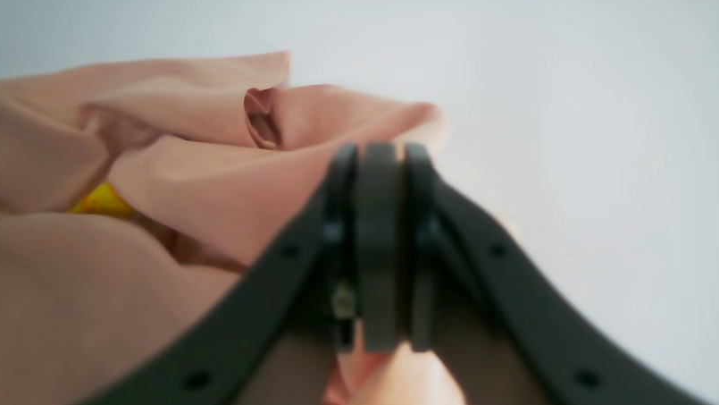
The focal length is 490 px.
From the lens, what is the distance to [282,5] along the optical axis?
16.41 inches

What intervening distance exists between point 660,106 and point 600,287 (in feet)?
0.501

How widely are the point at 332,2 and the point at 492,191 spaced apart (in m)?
0.217

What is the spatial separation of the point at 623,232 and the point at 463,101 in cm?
14.3

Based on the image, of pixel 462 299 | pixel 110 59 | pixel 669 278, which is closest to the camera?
pixel 462 299

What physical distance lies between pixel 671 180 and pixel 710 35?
148 millimetres

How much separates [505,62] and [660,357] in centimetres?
23.1

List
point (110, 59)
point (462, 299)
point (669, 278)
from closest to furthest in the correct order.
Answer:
point (462, 299)
point (669, 278)
point (110, 59)

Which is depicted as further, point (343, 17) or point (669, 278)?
point (343, 17)

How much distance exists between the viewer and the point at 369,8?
40.9 centimetres

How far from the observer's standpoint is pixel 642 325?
10.77 inches

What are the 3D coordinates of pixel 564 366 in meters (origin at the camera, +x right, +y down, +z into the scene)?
(0.026, 0.020, 0.059)

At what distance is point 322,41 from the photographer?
15.54 inches

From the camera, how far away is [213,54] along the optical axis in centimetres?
39.7

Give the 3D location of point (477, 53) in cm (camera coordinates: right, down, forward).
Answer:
(9.3, -11.7, 37.8)

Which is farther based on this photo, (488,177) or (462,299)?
(488,177)

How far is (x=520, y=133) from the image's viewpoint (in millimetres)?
341

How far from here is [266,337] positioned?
0.067 metres

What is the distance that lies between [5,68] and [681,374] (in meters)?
0.524

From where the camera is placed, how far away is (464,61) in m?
0.375

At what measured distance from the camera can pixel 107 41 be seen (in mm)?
413

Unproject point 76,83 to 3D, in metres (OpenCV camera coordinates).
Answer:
(-0.181, -0.076, 0.329)
